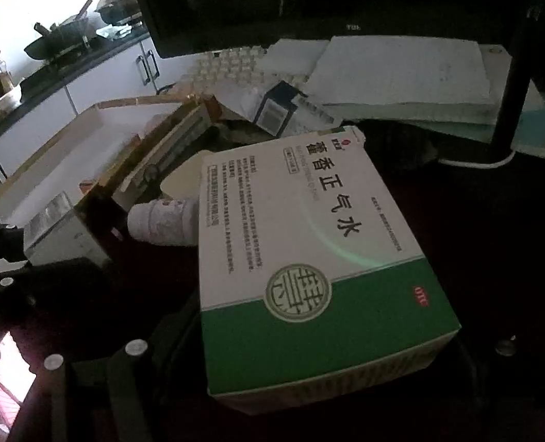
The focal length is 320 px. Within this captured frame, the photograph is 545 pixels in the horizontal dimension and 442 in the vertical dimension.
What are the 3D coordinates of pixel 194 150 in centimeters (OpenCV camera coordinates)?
(-7.4, -6.4, 28.4)

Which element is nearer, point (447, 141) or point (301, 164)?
point (301, 164)

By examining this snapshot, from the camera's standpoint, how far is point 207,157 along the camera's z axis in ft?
0.429

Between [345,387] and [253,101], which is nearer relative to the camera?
[345,387]

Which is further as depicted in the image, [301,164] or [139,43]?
[139,43]

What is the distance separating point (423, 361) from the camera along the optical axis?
79mm

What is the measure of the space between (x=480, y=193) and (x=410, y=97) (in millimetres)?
114

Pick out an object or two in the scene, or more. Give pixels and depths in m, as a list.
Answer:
- larger green-and-white medicine carton (315,262): 0.089 m

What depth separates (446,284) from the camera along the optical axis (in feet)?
0.527

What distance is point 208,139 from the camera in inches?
11.36

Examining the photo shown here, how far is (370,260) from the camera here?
8.5cm

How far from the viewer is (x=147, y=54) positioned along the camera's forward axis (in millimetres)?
1122

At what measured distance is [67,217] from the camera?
13.1cm

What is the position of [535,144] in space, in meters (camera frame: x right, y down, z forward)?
(0.197, -0.056, 0.174)

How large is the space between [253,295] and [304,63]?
0.331 meters

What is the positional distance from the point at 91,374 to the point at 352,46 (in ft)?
1.264

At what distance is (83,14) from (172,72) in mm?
514

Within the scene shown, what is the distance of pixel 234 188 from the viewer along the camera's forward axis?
0.376 ft
